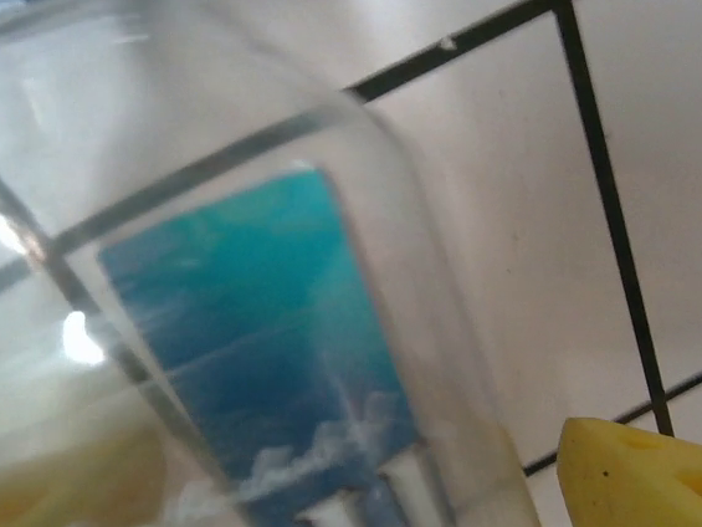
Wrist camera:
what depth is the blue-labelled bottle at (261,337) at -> 9.1 centimetres
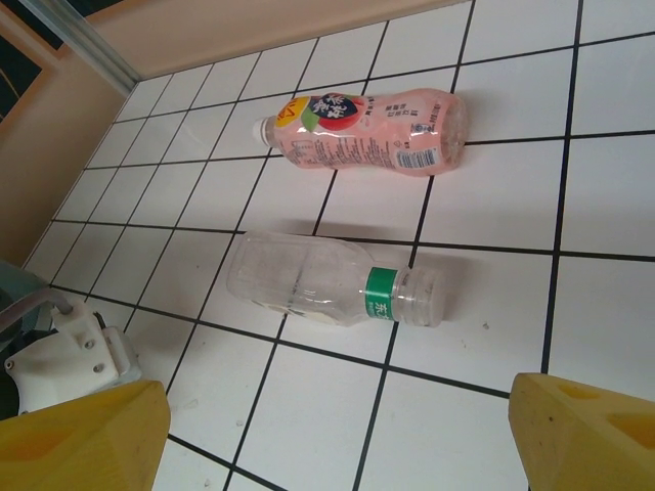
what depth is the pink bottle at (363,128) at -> 33.6 centimetres
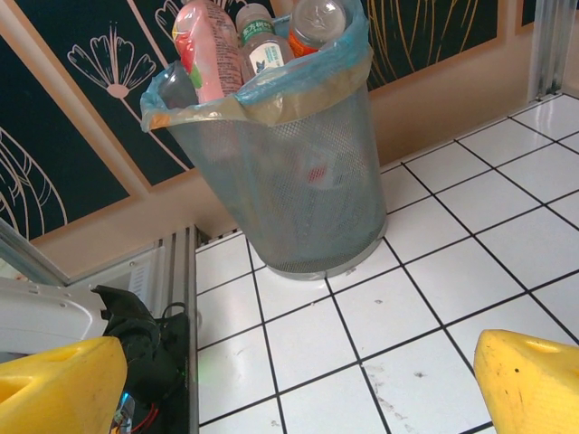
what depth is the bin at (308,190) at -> 39.6 centimetres
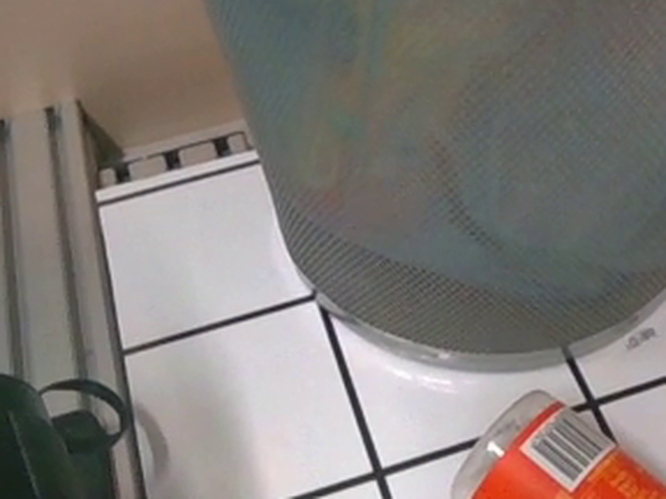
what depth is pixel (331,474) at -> 39.3 centimetres
